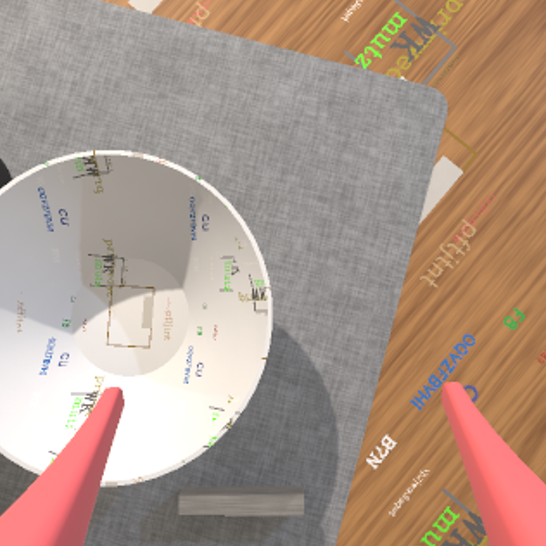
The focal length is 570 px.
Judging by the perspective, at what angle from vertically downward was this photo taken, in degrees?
About 6°
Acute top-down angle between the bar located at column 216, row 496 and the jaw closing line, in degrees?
About 1°
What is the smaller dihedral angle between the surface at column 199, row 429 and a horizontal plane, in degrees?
About 51°
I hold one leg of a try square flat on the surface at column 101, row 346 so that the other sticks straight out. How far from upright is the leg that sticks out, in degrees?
About 0°
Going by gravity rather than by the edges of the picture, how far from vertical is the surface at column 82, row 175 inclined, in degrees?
About 39°
